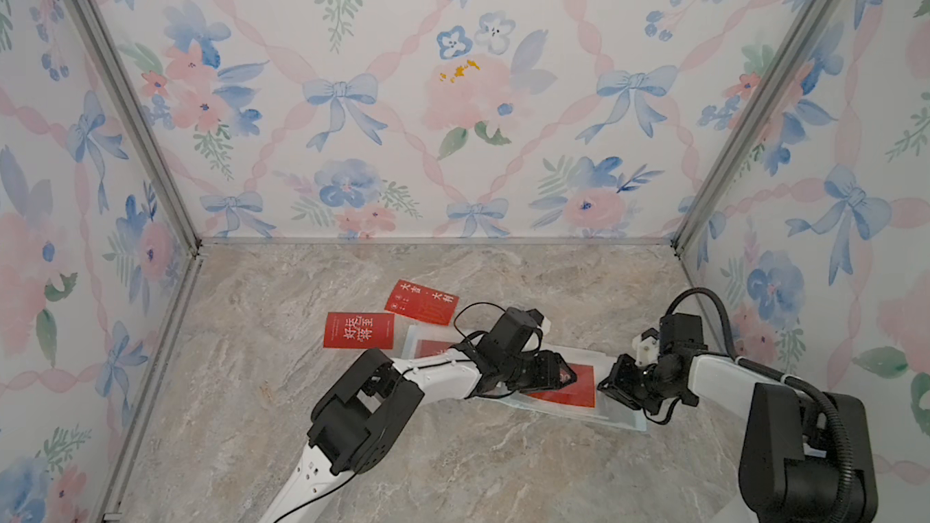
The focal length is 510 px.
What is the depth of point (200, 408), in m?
0.958
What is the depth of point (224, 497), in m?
0.861
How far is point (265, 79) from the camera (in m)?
0.956
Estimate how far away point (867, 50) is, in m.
0.777
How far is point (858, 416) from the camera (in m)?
0.495
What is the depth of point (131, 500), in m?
0.859
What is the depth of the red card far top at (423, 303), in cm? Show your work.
Edge pixels: (390, 294), (456, 312)
True span ≈ 14.8 cm
Apparent span = √((456 − 390)² + (312 − 294)²) = 68 px
Depth = focal length × true span ÷ apparent span = 510 × 14.8 ÷ 68 = 111.0 cm
